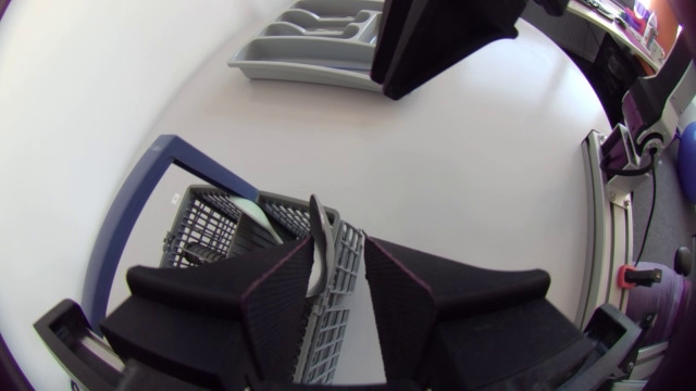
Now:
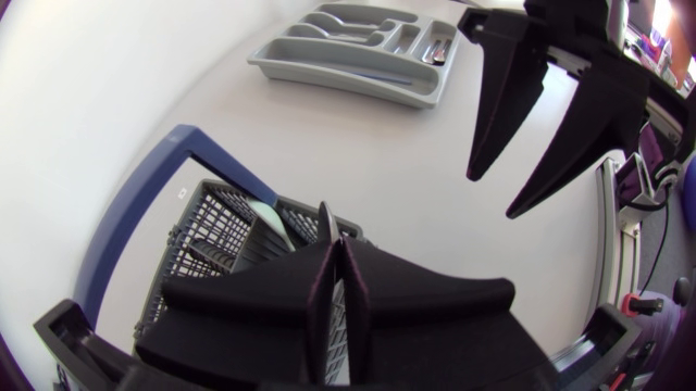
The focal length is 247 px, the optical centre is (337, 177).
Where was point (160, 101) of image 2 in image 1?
[146, 111]
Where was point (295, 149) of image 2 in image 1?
[280, 146]
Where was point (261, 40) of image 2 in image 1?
[240, 42]
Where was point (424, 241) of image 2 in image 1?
[412, 226]
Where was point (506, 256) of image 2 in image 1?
[495, 235]
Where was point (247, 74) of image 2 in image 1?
[229, 77]
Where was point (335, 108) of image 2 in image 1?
[316, 102]
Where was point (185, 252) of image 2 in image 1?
[181, 257]
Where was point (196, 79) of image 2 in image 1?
[179, 86]
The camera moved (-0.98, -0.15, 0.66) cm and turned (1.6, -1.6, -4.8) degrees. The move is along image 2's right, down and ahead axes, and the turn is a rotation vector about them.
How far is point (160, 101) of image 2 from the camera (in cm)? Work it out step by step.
In image 1: (146, 111)
Lens distortion: too large to triangulate
Estimated depth ≈ 48.5 cm
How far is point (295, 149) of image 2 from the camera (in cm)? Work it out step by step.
In image 1: (280, 146)
Lens distortion: small
With the camera's turn undone = (280, 146) rotated by (-1.6, 1.6, 4.8) degrees = (290, 149)
Parallax in x = 290 - 295 = -5 px, too small to triangulate
Estimated depth ≈ 34.8 cm
